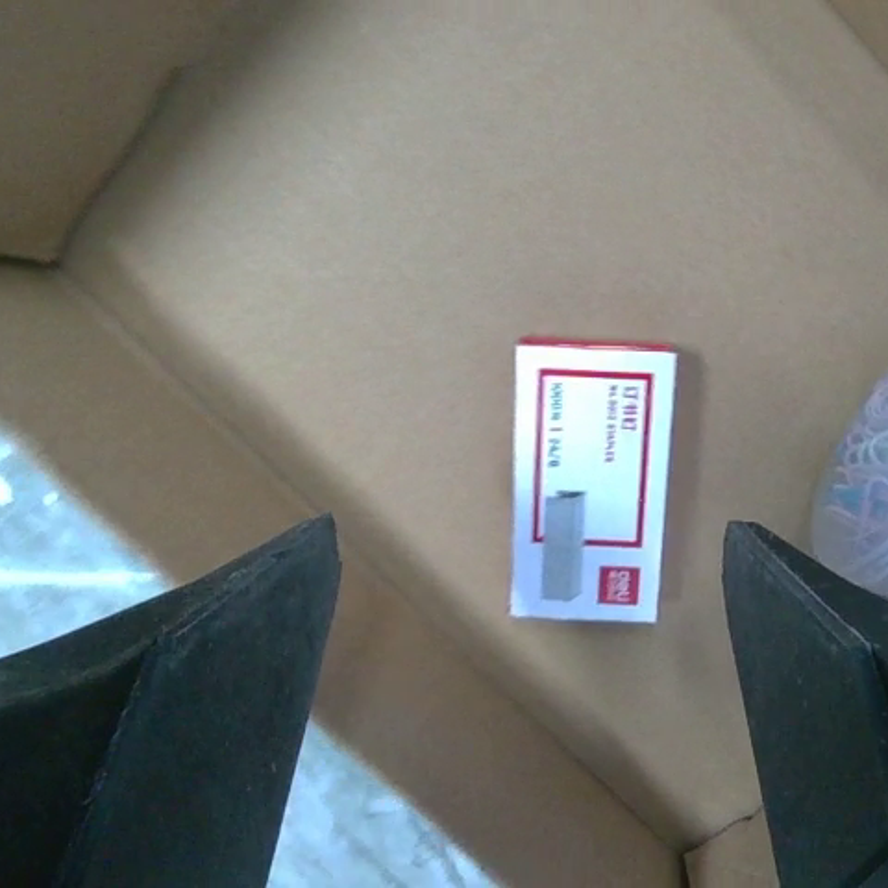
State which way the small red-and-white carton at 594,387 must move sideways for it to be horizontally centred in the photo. left
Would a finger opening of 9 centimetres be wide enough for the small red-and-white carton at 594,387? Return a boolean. true
